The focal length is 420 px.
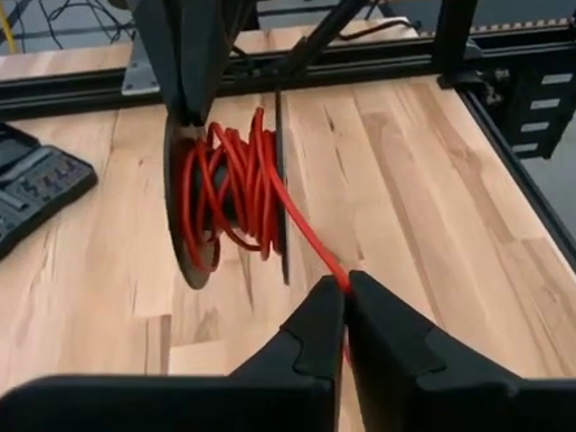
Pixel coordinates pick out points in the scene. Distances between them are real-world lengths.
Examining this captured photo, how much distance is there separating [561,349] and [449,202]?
0.576ft

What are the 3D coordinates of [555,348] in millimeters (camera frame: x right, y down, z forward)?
(221, 109, 333)

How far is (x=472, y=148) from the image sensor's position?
1.634ft

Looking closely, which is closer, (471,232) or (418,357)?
(418,357)

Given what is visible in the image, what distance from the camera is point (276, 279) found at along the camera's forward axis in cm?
39.9

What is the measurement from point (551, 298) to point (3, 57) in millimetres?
848

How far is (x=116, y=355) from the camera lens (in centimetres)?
36.0

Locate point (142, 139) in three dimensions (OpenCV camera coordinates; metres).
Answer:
(-0.186, -0.097, 0.551)

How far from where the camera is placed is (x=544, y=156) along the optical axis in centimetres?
73.2

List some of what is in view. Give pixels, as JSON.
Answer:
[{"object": "red wire", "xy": [341, 280]}]

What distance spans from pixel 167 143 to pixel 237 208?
0.030 m

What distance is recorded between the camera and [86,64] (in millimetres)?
668

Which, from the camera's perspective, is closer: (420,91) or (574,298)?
(574,298)

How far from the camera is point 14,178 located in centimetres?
48.4

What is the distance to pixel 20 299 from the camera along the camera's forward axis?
40.4 cm

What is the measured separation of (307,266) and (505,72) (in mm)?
466

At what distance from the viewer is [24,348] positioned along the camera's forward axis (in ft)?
1.217

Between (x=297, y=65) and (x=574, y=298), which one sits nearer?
(x=574, y=298)
